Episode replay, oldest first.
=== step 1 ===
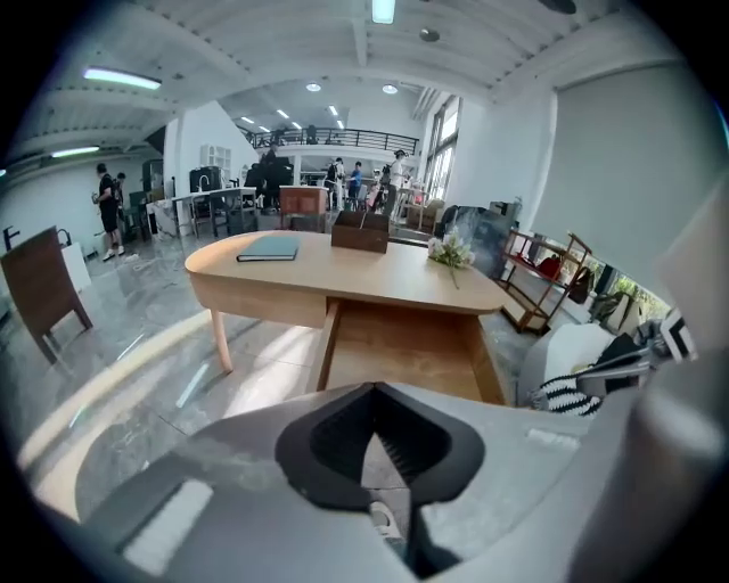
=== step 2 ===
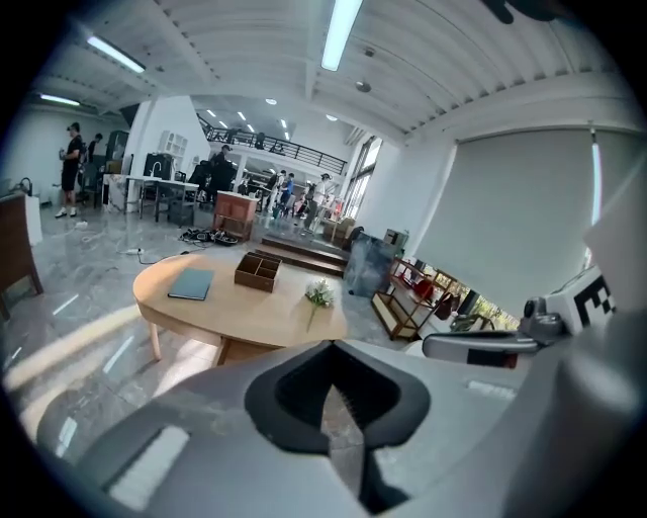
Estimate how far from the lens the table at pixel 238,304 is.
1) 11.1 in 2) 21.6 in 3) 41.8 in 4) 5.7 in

2) 21.6 in

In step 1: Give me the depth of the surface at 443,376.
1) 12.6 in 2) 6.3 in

1) 12.6 in

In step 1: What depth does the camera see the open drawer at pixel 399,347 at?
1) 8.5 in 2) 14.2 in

2) 14.2 in

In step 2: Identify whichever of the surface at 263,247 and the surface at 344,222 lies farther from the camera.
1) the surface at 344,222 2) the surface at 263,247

1) the surface at 344,222

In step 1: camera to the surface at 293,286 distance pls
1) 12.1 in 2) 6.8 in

1) 12.1 in

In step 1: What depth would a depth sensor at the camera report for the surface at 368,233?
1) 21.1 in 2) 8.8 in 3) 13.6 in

1) 21.1 in

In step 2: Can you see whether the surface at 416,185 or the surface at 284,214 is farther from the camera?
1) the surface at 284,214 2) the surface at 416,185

1) the surface at 284,214

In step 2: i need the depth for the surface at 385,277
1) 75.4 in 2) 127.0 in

1) 75.4 in

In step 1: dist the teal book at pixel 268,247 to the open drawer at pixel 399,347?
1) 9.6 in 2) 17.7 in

2) 17.7 in

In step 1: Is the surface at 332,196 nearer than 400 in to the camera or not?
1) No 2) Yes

2) Yes

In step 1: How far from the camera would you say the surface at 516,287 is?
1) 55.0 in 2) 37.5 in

1) 55.0 in

